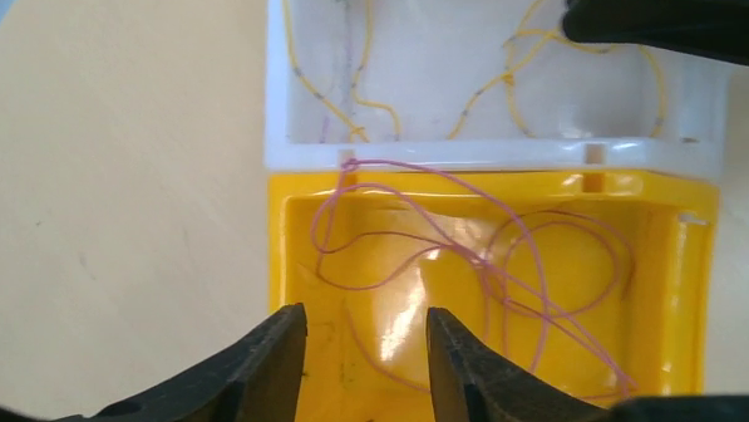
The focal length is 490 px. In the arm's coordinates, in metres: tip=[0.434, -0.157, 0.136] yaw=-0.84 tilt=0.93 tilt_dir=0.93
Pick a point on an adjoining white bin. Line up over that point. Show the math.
Adjoining white bin: at (446, 15)
Where the gripper would land: (429, 294)
Error right in the image ≈ 0.012 m
Error up in the image ≈ 0.142 m
Image right, in the arm's axes = (cos(yaw), sin(yaw)) = (cos(-0.84), sin(-0.84)) = (0.667, -0.745)
Image up, in the arm's axes = (-sin(yaw), cos(yaw)) = (0.745, 0.667)
Move = error right × image right + error up × image up = 0.012 × (0.667, -0.745) + 0.142 × (0.745, 0.667) = (0.114, 0.086) m
Target = tip + move = (0.434, -0.157) + (0.114, 0.086) = (0.548, -0.071) m
Length of the move = √(0.114² + 0.086²) = 0.143 m
Lined up already (within 0.02 m)? 0.143 ≥ 0.02, so no
